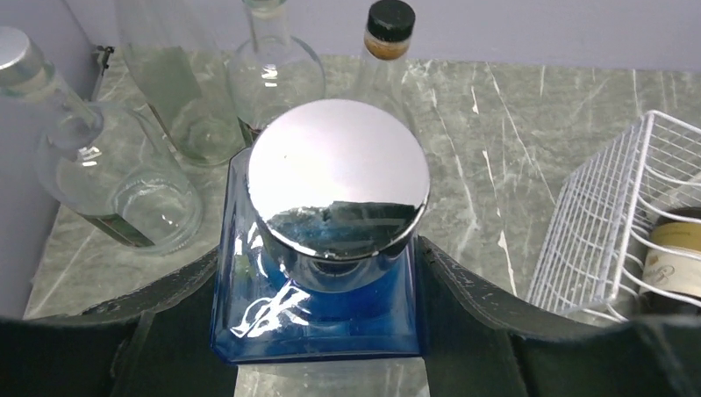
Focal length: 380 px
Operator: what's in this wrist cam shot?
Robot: A gripper with dark fingers holds a blue glass bottle with a shiny silver cap over a grey marbled surface, with several clear glass bottles behind it and a white wire basket on the right.
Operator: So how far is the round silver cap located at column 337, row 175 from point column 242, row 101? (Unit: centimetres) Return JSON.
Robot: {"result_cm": 28.2}
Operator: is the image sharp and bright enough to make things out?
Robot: Yes, it's well lit and mostly clear, though the gripper fingers look a bit blurry near the bottom corners.
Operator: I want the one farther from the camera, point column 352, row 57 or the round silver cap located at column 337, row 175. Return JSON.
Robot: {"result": "point column 352, row 57"}
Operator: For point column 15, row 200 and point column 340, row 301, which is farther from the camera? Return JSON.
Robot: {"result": "point column 15, row 200"}
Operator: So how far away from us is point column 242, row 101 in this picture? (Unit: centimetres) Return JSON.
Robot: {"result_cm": 33.6}
